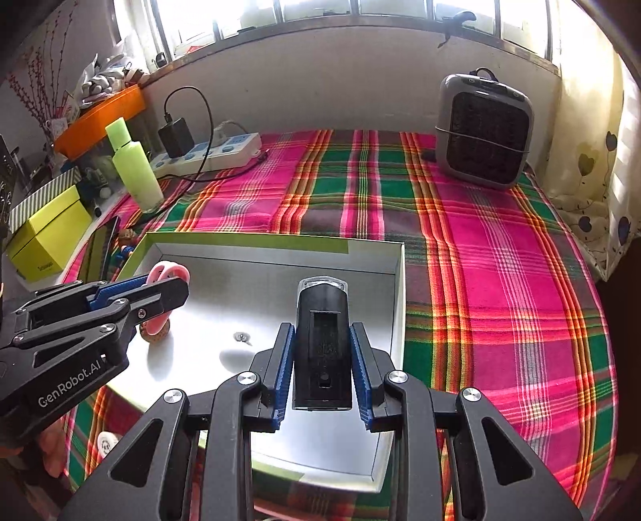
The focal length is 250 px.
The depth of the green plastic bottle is 0.237 m.
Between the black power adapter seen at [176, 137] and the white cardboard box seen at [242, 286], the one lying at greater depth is the black power adapter.
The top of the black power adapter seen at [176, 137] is 0.091 m above the table.
